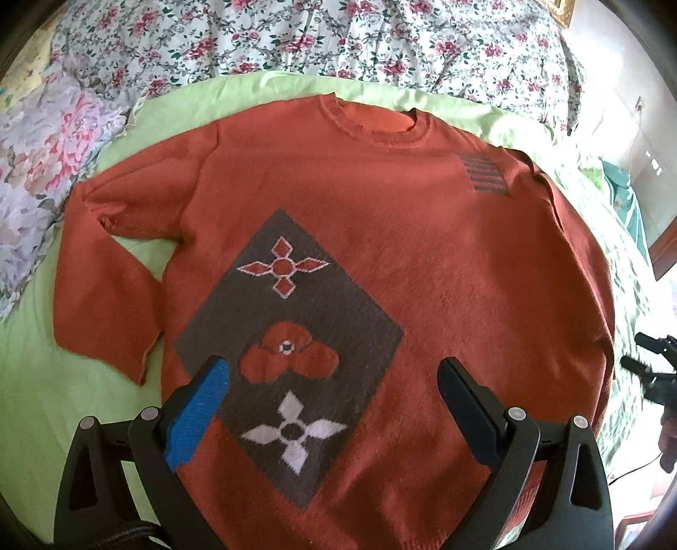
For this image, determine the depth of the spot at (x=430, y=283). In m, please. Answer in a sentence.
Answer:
It's about 0.23 m away.
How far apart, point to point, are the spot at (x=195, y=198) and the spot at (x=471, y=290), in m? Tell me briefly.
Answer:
Close to 0.29 m.
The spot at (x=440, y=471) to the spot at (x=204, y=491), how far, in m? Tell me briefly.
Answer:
approx 0.17 m
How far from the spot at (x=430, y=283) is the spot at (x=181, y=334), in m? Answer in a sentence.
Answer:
It's about 0.21 m.
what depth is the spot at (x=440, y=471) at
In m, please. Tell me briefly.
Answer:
About 0.14 m from the camera.
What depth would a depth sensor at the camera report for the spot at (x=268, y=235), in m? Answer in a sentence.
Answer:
Its depth is about 0.23 m.
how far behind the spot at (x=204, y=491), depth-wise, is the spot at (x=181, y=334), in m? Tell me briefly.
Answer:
by 0.05 m
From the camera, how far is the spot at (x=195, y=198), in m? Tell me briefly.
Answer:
Maybe 0.22 m.
